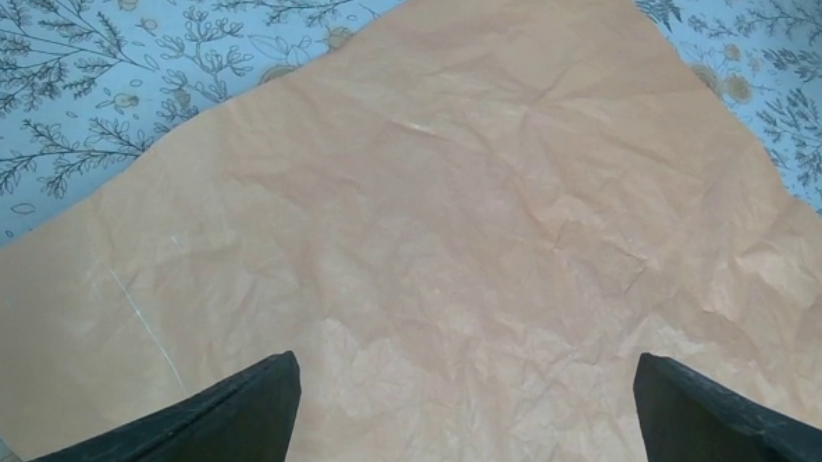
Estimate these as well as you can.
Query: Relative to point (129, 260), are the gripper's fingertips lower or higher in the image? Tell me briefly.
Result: The gripper's fingertips are lower in the image.
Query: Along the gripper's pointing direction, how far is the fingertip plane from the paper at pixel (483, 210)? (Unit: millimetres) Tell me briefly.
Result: Still 227 millimetres.
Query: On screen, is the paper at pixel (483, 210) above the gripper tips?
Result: Yes.
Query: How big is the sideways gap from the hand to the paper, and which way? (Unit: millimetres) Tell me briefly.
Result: Around 7 millimetres right.
